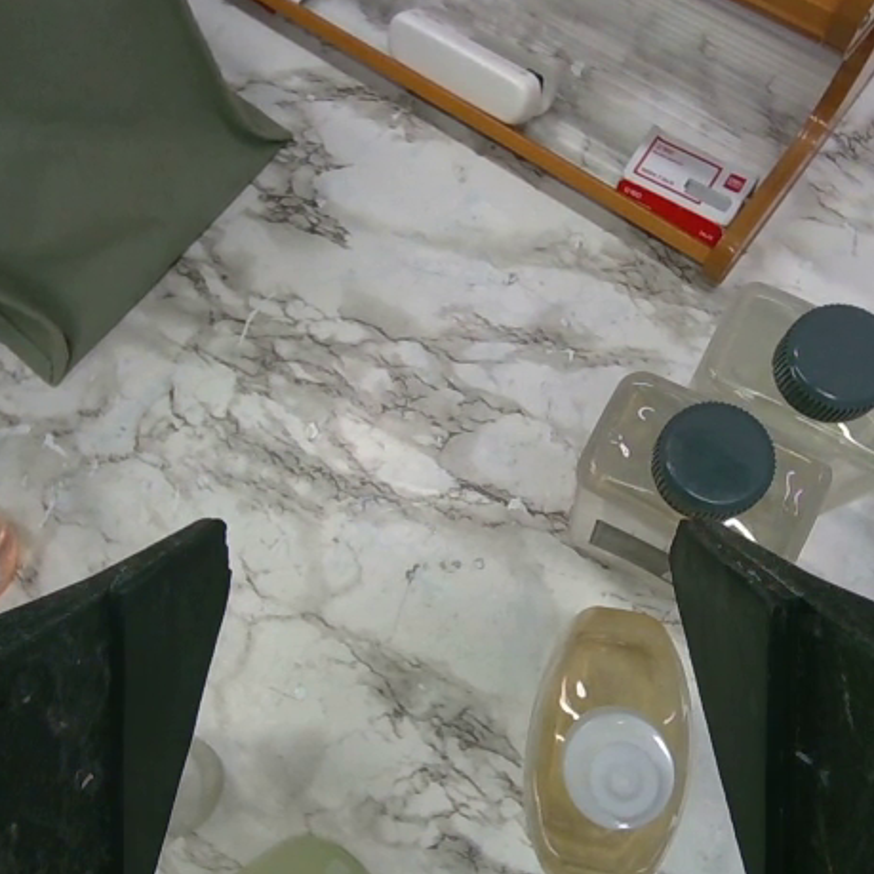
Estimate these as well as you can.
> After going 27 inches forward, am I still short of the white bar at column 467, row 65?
nope
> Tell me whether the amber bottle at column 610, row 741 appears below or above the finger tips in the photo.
In the photo, the amber bottle at column 610, row 741 is below the finger tips.
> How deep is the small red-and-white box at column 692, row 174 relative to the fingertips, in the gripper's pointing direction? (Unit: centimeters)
It's 30.3 centimeters.
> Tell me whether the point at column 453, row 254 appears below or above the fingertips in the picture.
In the picture, the point at column 453, row 254 is above the fingertips.
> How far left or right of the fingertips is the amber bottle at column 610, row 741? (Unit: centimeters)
About 4.0 centimeters right.
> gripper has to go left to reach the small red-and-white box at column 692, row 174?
nope
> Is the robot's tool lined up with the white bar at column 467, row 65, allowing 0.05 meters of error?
nope
